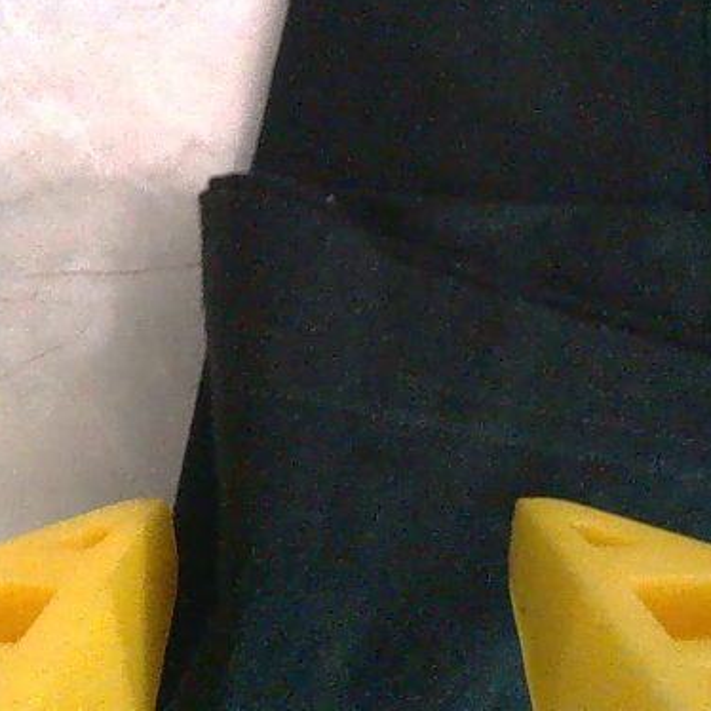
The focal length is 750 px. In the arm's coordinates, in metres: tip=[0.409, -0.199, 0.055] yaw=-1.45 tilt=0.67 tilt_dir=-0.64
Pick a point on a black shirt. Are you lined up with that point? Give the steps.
Black shirt: pixel (538, 369)
Spot straight below the gripper: (273, 494)
Error right in the image ≈ 0.051 m
Error up in the image ≈ 0.015 m
Image right, in the arm's axes = (cos(yaw), sin(yaw)) = (cos(-1.45), sin(-1.45)) = (0.121, -0.993)
Image up, in the arm's axes = (-sin(yaw), cos(yaw)) = (0.993, 0.121)
Move = error right × image right + error up × image up = 0.051 × (0.121, -0.993) + 0.015 × (0.993, 0.121) = (0.021, -0.049) m
Goal = tip + move = (0.409, -0.199) + (0.021, -0.049) = (0.430, -0.248) m
Distance to move = √(0.021² + (-0.049)²) = 0.053 m
Lined up (within 0.02 m)? 0.053 ≥ 0.02, so no
